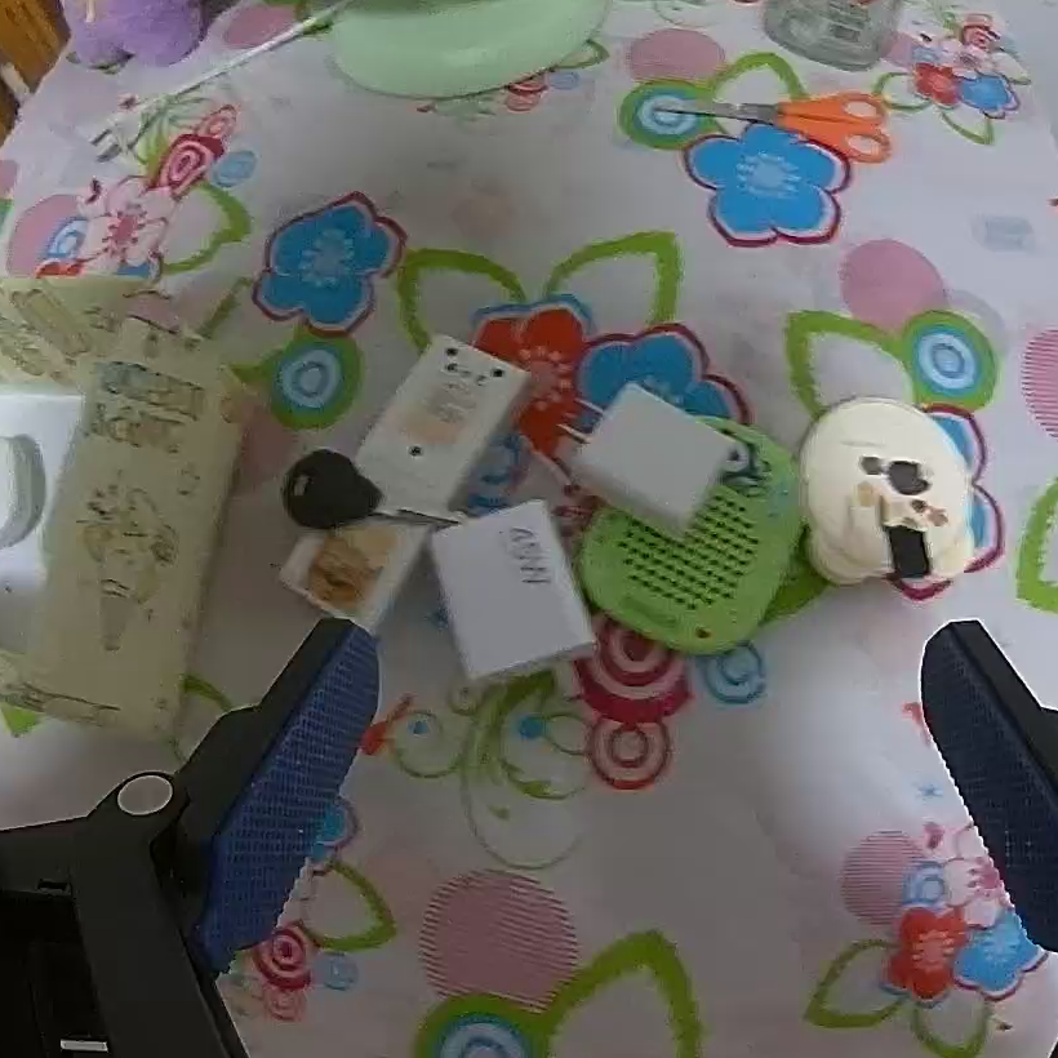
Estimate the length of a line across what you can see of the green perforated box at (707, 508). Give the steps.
Actual span ≈ 9.1 cm
Edge pixels: (647, 635), (746, 428)
Span in the image = sqrt((746 - 647)^2 + (635 - 428)^2) = 229 px
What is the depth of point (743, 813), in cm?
26.0
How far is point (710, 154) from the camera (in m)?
0.40
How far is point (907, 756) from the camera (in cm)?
26.8
